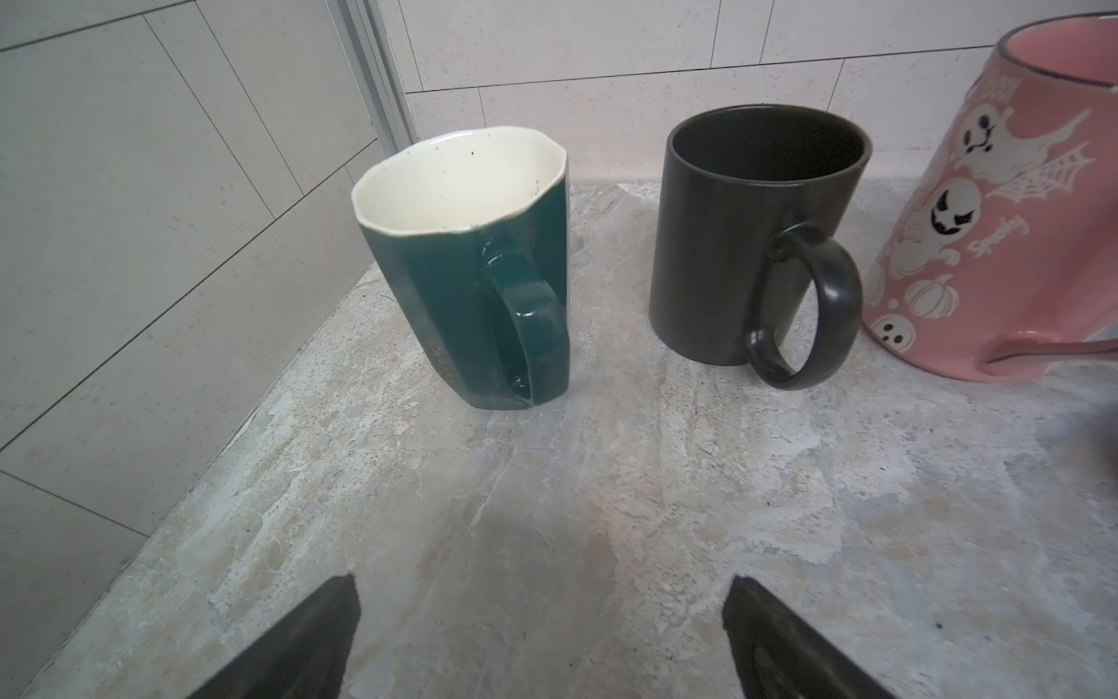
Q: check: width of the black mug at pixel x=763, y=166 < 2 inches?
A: No.
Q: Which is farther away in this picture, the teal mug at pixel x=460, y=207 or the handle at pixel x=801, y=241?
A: The teal mug.
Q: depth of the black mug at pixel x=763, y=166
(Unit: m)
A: Around 0.205 metres.
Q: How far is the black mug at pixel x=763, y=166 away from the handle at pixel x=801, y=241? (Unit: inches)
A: Around 3.0 inches.
